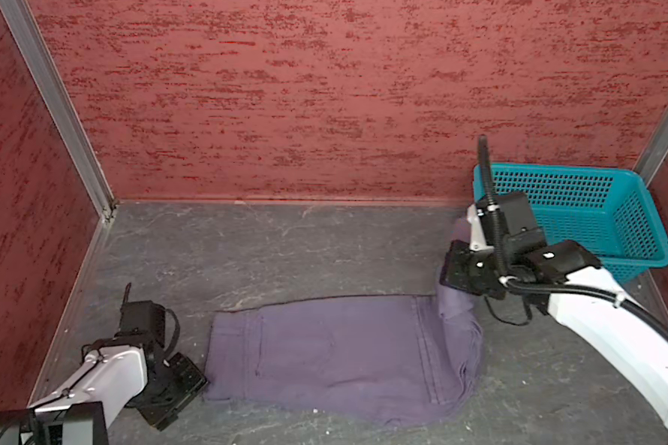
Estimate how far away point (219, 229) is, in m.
1.194
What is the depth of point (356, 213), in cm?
123.0
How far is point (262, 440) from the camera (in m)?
0.892
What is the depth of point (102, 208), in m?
1.255
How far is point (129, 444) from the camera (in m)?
0.888
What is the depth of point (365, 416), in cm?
91.4
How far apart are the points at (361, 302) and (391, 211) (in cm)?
26.7
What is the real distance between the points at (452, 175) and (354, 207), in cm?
22.9
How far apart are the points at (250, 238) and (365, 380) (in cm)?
42.6
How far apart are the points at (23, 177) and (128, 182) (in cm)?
28.6
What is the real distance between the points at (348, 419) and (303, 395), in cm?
8.6
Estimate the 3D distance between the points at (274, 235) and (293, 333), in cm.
26.7
